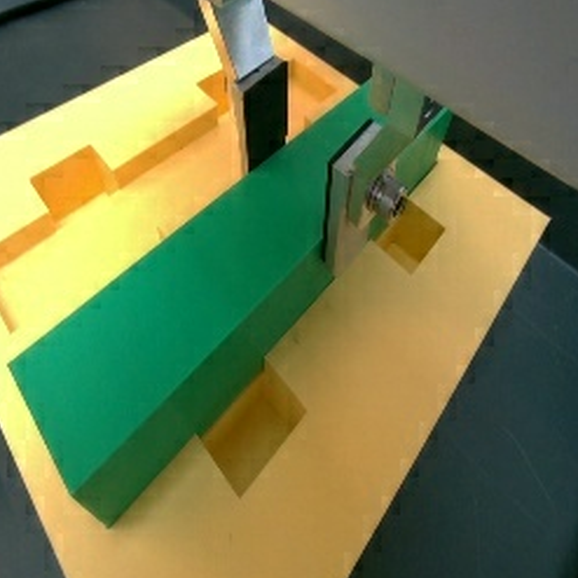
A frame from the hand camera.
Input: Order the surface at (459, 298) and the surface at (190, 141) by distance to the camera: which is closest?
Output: the surface at (459, 298)
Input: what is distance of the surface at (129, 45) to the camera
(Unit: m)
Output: 0.346 meters
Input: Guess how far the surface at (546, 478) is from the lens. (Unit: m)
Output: 0.183 meters
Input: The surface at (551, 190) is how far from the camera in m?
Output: 0.244 meters
